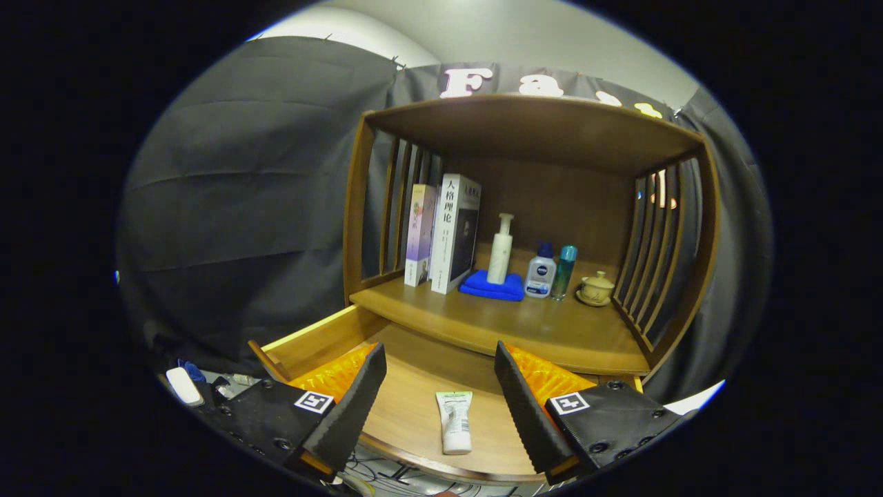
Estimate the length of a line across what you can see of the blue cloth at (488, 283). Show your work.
Physical size ≈ 12.5 cm
Edge pixels: (464, 281), (522, 288)
Size in the image = √((522 − 464)² + (288 − 281)²) = 58 px
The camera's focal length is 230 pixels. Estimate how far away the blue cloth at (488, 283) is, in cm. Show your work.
Depth = focal length × physical size ÷ size in the image = 230 × 12.5 ÷ 58 = 49.6 cm
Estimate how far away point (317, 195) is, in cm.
81.5
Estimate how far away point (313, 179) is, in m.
0.78
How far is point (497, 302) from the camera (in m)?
0.43
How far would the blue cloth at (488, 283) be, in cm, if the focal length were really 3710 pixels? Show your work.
Depth = focal length × physical size ÷ size in the image = 3710 × 12.5 ÷ 58 = 799.6 cm
